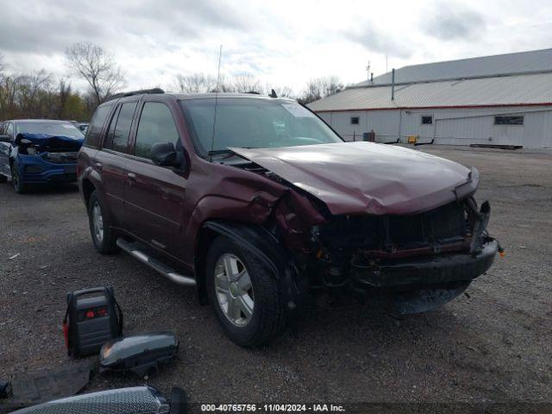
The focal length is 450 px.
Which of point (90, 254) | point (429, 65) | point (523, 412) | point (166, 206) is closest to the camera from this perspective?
point (523, 412)

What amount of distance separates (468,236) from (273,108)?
91.7 inches

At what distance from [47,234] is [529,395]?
6483 mm

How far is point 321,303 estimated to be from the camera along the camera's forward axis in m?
3.03

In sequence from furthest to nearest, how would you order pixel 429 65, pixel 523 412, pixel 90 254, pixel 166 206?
pixel 429 65, pixel 90 254, pixel 166 206, pixel 523 412

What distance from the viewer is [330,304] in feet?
10.0

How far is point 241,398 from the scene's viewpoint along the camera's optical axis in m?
2.69

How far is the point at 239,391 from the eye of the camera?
276cm

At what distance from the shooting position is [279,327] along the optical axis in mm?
3004

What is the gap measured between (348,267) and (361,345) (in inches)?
30.2

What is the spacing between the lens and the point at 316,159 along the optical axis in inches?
132

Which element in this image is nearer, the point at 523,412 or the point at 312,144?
the point at 523,412

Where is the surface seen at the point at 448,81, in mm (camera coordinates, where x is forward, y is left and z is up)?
(35531, -13784, 10003)

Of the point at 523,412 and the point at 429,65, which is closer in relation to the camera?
the point at 523,412

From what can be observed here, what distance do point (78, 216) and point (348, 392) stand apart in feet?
22.0

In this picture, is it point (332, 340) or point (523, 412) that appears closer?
point (523, 412)

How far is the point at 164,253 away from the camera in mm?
4035

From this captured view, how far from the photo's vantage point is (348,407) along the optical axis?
260cm

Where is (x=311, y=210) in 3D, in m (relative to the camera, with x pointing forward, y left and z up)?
(2.73, -0.22, -0.02)

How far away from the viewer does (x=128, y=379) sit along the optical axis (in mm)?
2889

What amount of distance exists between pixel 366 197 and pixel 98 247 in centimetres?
408

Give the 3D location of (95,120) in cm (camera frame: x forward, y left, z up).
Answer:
(582, 236, 113)

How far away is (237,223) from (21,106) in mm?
57434
